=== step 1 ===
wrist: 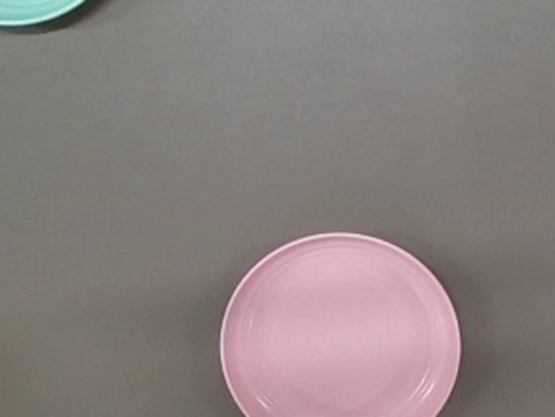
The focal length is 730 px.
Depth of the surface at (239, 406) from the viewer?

60 cm, roughly.

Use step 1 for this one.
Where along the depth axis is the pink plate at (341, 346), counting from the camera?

Roughly 61 cm from the viewpoint.

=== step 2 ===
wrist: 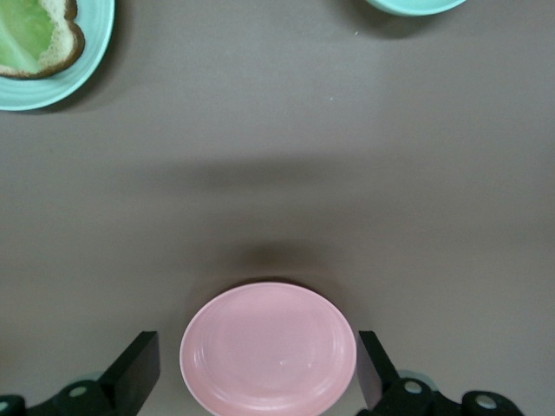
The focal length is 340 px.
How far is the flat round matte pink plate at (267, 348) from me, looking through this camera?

Roughly 40 cm.

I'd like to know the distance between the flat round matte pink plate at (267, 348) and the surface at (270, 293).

8 cm or so.

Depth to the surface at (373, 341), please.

About 14 cm from the camera.

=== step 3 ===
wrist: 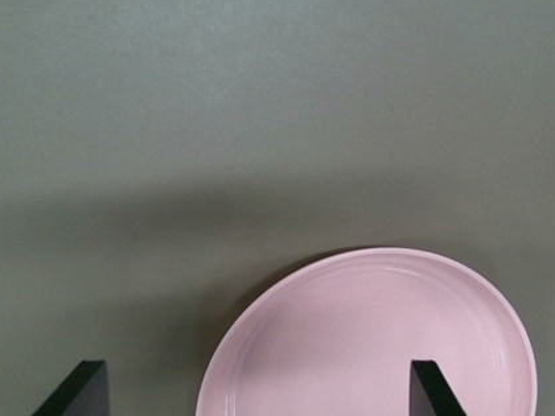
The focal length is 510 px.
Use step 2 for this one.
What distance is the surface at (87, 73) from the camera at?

I'd estimate 29 cm.

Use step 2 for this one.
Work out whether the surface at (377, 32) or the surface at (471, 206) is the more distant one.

The farther one is the surface at (471, 206).

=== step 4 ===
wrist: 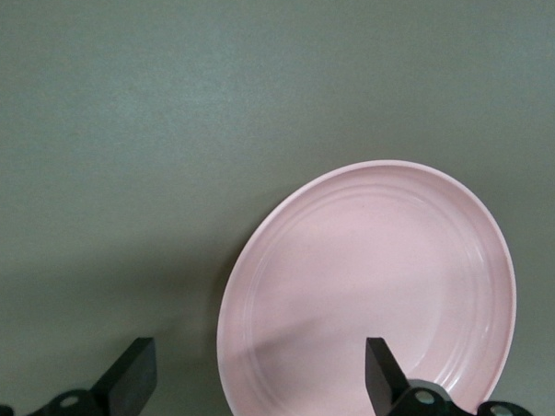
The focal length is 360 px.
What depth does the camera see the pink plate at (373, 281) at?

That's 23 cm.

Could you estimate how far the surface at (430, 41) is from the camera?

Looks like 23 cm.

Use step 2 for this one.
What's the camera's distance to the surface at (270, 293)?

38 cm or so.

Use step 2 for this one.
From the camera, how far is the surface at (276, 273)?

About 37 cm.

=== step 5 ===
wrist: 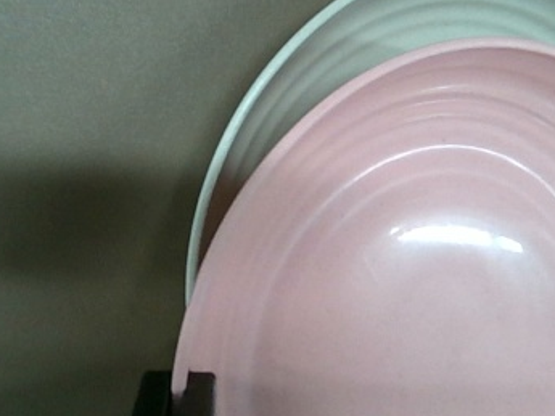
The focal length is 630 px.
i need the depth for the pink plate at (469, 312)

Close to 20 cm.

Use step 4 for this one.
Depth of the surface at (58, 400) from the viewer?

I'd estimate 10 cm.

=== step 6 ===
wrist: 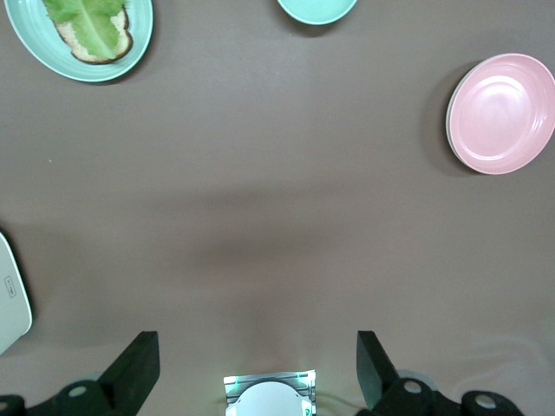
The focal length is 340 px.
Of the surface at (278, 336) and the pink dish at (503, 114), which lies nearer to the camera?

Pretty sure it's the pink dish at (503, 114).

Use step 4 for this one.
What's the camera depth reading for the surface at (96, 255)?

Looks like 19 cm.

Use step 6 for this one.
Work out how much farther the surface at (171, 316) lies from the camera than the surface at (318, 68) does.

Just about 11 cm.

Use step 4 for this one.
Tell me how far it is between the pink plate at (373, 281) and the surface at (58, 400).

About 18 cm apart.

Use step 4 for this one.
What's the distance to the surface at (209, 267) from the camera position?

About 21 cm from the camera.

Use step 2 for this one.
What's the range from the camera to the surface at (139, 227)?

About 35 cm.

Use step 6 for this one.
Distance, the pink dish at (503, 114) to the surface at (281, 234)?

It comes to 44 cm.

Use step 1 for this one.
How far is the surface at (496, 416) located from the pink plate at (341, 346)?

Close to 15 cm.

